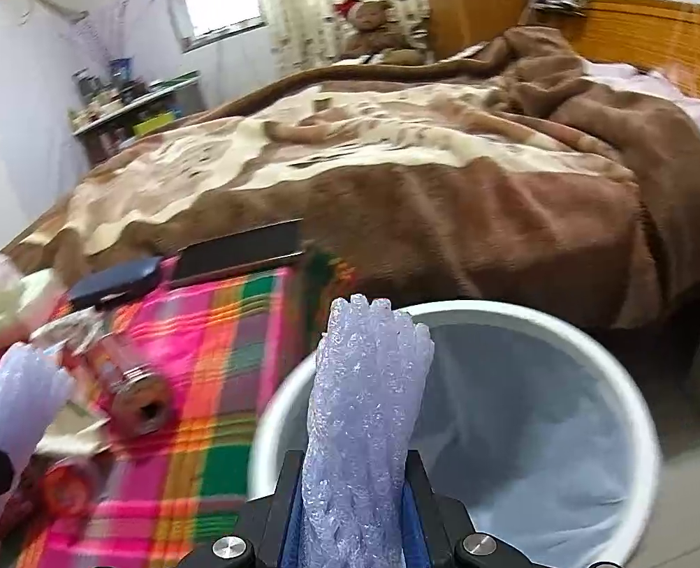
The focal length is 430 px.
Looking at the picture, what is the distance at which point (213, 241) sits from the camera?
480mm

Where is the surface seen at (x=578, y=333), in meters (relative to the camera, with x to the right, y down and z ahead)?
(0.153, 0.028, 0.258)

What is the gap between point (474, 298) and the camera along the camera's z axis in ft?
1.912

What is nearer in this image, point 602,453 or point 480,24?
point 602,453

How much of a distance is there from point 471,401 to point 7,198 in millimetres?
2114

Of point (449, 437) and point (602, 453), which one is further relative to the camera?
point (449, 437)

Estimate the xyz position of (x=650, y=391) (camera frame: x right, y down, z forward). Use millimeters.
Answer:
(636, 197, 729)

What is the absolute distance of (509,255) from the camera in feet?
1.888

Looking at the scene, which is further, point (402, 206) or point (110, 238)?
point (110, 238)

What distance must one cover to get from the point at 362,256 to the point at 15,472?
0.523 m

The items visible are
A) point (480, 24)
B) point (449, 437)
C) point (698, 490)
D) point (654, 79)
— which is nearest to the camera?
point (449, 437)

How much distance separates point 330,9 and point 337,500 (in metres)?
2.647

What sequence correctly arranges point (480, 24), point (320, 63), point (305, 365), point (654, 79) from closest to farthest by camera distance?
point (305, 365), point (654, 79), point (480, 24), point (320, 63)

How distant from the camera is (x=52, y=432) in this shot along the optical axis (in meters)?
0.244

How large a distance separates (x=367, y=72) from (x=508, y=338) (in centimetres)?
135.9

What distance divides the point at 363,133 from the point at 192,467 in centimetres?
79.0

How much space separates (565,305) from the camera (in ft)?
1.941

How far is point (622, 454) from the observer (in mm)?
200

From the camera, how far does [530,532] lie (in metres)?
0.255

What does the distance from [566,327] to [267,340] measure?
22.1cm

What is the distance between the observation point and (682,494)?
533 mm

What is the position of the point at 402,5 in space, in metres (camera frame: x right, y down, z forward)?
(0.292, -1.616, 2.079)

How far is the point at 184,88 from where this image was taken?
7.176ft
